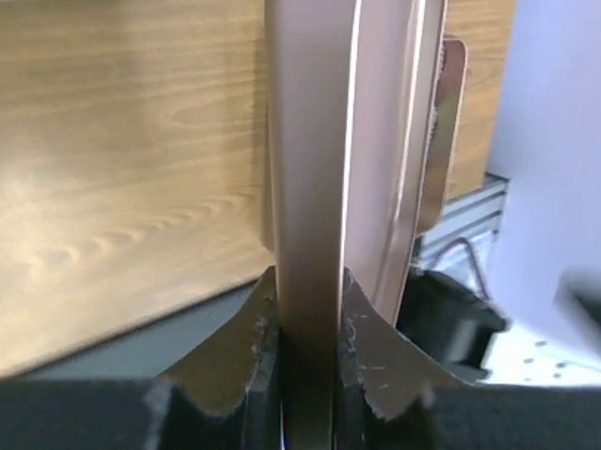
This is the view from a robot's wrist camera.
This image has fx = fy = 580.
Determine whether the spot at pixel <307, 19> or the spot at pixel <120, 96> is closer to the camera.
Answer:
I'd say the spot at pixel <307, 19>.
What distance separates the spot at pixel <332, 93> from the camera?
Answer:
That's 3.3 inches.
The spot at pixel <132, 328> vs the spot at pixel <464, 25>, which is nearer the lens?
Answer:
The closer one is the spot at pixel <132, 328>.
